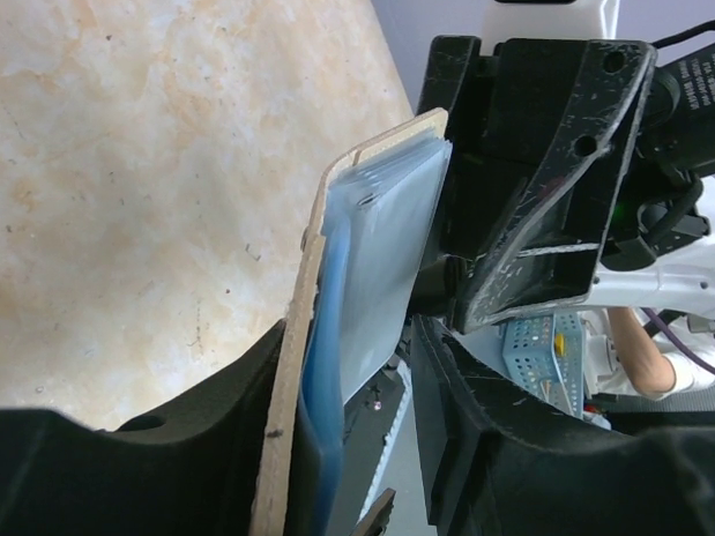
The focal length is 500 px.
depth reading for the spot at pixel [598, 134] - 175 millimeters
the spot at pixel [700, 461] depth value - 33 millimeters
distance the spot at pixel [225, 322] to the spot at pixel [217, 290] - 22 millimeters
